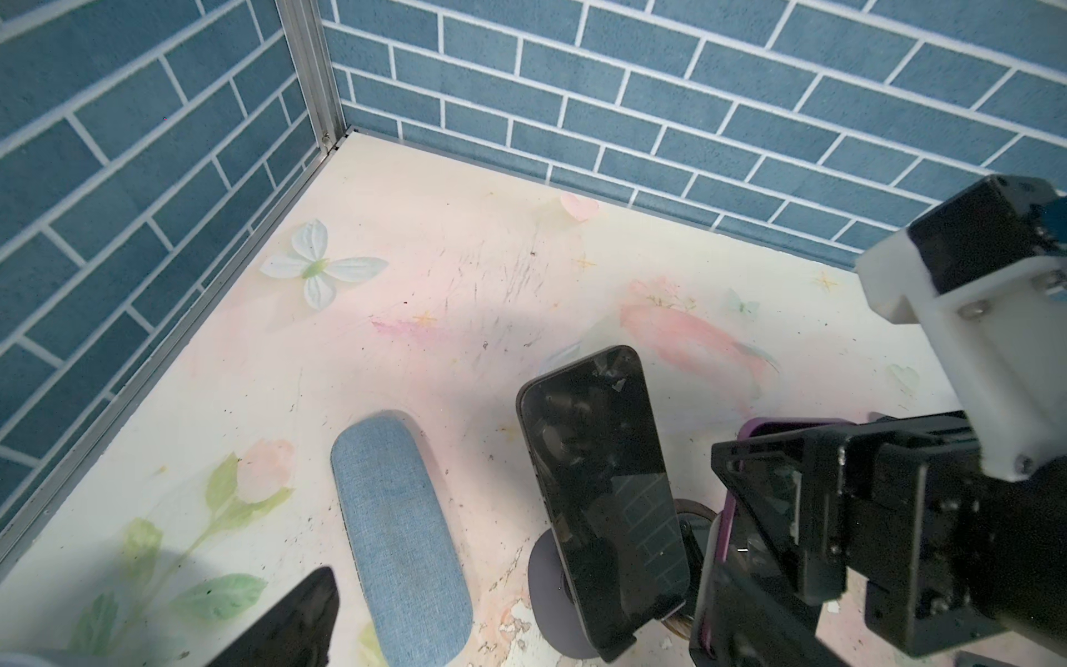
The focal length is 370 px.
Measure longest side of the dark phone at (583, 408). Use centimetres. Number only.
14.3
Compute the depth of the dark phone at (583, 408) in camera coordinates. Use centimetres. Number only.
18.8
